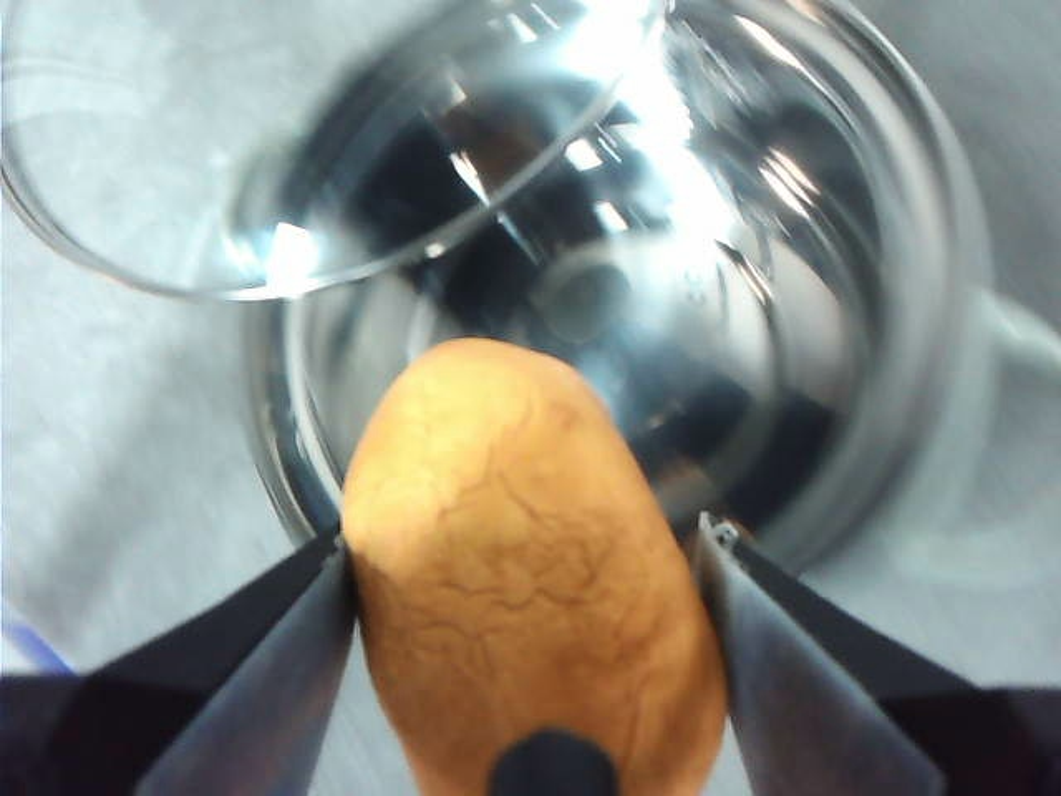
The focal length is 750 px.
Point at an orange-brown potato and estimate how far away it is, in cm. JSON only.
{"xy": [528, 596], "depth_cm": 9.8}
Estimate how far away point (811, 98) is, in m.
0.229
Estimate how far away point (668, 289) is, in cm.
34.1
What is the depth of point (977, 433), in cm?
31.1
